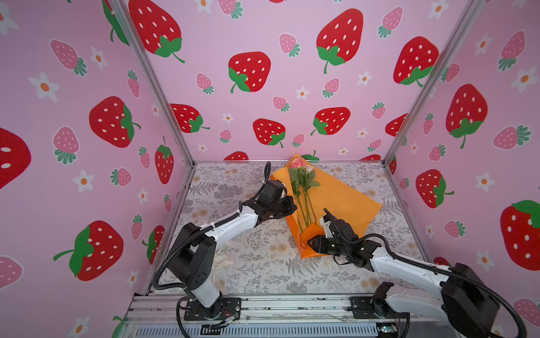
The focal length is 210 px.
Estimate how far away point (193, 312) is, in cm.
74.1
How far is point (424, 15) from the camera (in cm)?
73.8
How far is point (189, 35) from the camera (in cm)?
79.0
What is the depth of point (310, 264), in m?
0.860
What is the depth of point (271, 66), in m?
0.874
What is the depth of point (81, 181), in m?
0.575
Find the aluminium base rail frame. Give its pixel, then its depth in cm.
(148, 316), 74.5 cm
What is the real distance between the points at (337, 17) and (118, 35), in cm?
78.0
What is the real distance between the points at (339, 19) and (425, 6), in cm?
29.8
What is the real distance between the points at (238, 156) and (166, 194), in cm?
44.5
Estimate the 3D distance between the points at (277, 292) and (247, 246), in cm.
22.6
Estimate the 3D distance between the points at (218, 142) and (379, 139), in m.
0.914
